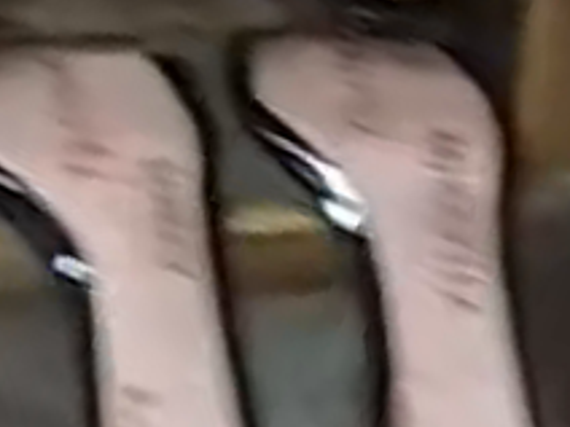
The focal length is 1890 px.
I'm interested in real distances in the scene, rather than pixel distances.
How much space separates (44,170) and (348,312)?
0.09 metres

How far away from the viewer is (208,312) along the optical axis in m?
0.50

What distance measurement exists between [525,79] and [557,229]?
0.141 ft

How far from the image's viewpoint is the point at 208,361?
0.49m

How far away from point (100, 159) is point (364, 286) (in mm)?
80

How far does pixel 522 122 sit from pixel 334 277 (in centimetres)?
6.7

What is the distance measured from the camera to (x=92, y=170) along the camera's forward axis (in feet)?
1.70

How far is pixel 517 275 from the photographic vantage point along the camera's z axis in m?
0.53

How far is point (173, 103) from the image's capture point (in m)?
0.53

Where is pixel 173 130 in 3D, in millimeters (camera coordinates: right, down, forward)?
(-31, -23, 525)

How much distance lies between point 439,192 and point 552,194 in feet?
0.11

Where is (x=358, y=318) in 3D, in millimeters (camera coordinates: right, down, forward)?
(20, 28, 515)

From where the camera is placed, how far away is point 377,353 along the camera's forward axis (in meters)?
0.51

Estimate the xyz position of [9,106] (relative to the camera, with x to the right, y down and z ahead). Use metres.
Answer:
(-0.079, -0.031, 0.537)

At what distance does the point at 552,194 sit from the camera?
527mm

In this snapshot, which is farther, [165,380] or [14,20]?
[14,20]

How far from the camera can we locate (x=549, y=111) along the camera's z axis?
0.52 metres

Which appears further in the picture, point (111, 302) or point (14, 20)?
point (14, 20)

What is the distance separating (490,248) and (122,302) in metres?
0.10

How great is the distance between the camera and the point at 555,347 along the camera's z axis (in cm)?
52.7

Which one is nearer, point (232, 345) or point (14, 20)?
point (232, 345)
